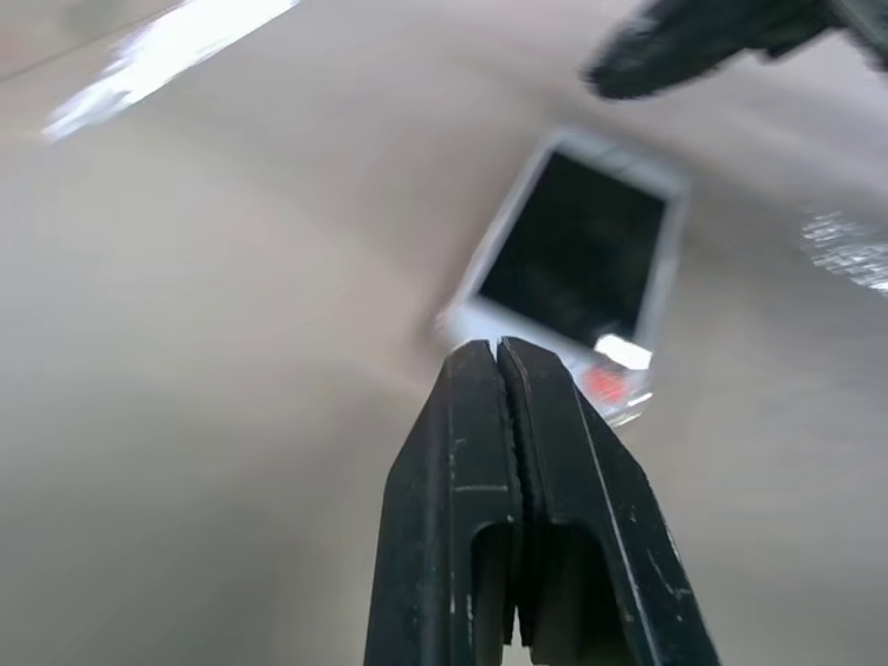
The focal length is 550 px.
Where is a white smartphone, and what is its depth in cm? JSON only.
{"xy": [625, 211], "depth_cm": 21.1}
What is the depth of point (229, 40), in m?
0.228
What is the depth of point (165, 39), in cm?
21.8
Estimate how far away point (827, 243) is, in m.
0.238
